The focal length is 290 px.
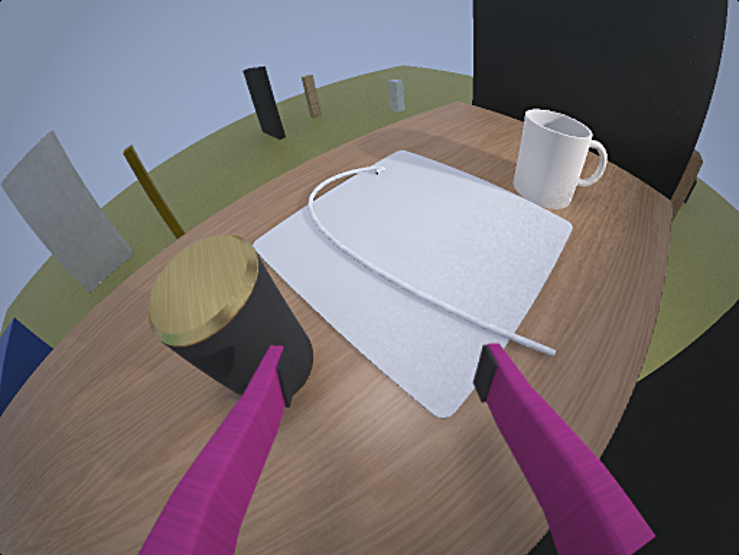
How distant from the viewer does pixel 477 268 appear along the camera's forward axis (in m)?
0.248

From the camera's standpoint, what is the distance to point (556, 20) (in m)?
0.304

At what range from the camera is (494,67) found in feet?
1.603

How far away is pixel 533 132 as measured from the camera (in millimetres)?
247

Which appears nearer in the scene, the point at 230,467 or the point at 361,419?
the point at 230,467

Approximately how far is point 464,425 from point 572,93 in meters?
0.624

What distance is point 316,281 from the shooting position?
0.261m

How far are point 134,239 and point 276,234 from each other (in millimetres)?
2698

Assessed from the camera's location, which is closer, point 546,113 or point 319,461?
point 319,461

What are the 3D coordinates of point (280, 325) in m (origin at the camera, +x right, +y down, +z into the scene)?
(-0.051, 0.028, 0.157)

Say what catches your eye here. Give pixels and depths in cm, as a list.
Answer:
- can (225, 312): 11.7 cm
- mug (553, 158): 24.5 cm

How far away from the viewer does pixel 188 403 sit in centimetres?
19.7

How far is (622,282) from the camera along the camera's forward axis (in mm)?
214

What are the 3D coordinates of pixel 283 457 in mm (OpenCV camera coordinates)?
(-60, 126, 168)

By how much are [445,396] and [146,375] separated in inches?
11.02

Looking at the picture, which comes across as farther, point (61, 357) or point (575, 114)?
point (575, 114)

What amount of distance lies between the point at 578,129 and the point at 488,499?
0.385 meters

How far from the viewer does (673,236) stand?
1279 millimetres
